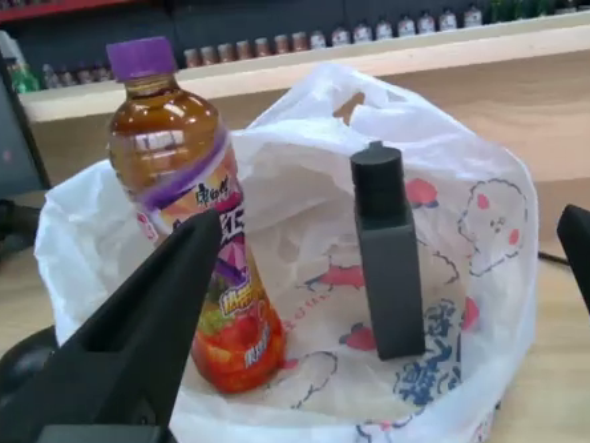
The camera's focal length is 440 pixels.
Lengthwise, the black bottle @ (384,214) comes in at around 142mm.
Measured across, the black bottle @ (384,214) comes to 33mm.
